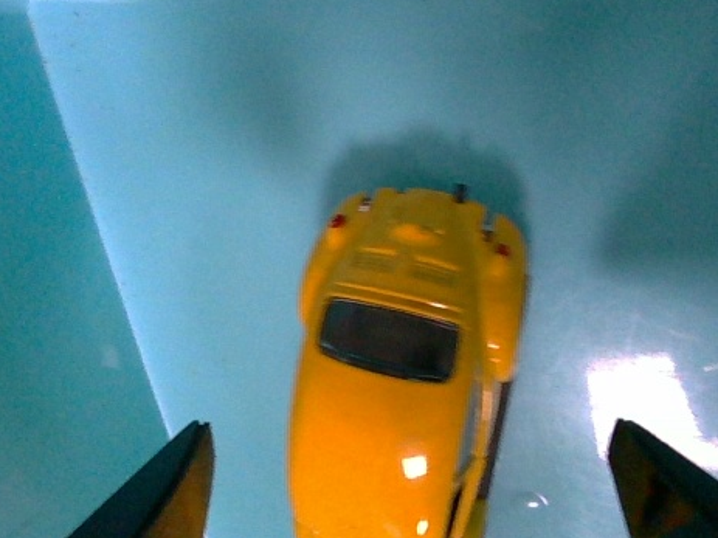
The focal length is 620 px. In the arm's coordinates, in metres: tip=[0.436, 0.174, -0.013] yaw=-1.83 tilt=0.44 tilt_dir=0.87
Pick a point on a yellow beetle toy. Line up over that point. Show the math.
Yellow beetle toy: pixel (405, 388)
Where the gripper would land: (418, 395)
Offset right in the picture ≈ -0.002 m
Offset up in the picture ≈ 0.001 m
Picture right, in the arm's axes = (cos(yaw), sin(yaw)) = (cos(-1.83), sin(-1.83)) = (-0.256, -0.967)
Picture up, in the arm's axes = (-sin(yaw), cos(yaw)) = (0.967, -0.256)
Move = offset right × picture right + offset up × picture up = -0.002 × (-0.256, -0.967) + 0.001 × (0.967, -0.256) = (0.001, 0.002) m
Target = tip + move = (0.436, 0.174) + (0.001, 0.002) = (0.437, 0.176) m
Distance to move = √(0.001² + 0.002²) = 0.002 m
Lined up before moving (within 0.02 m)? 0.002 < 0.02, so yes
